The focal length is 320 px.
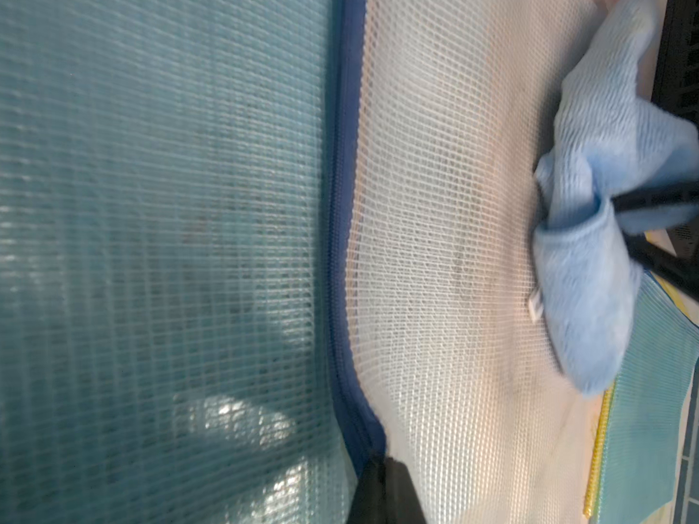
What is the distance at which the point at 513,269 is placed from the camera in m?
0.155

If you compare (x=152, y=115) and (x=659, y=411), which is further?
(x=659, y=411)

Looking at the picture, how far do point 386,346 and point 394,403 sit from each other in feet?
0.070

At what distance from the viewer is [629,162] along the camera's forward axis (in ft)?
0.506

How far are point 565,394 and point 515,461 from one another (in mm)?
68

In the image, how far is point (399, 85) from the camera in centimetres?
10.9

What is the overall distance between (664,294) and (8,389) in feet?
1.594

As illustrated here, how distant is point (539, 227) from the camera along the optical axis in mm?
155

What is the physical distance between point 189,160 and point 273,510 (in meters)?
0.093

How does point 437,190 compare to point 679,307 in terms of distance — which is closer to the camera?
point 437,190

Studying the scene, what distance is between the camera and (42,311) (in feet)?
0.224

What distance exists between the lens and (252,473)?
0.091 m

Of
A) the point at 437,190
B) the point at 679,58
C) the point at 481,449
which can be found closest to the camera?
the point at 437,190

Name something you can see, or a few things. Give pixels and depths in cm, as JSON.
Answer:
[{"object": "bunched light blue cloth", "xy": [593, 281], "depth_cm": 15.1}]

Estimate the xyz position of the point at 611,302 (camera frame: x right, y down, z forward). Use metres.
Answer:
(0.141, 0.020, 0.160)

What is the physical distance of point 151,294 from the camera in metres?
0.077

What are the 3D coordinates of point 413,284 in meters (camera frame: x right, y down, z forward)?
(0.024, 0.008, 0.117)

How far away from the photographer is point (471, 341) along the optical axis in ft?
0.452
